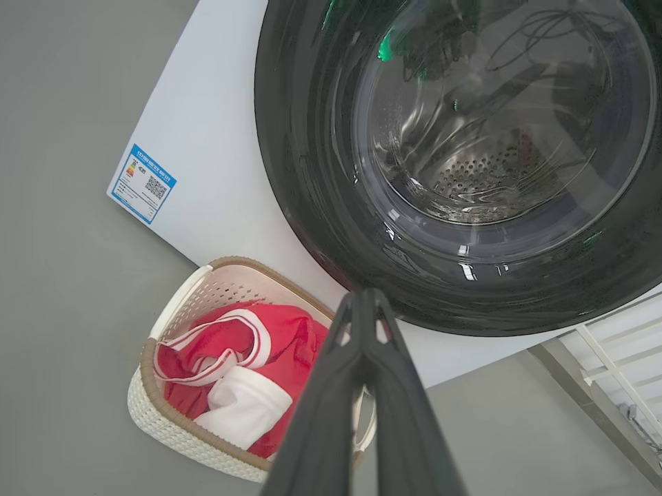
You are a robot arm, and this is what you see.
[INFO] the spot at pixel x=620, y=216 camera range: 0.29 m
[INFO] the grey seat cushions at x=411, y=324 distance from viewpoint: not in the image
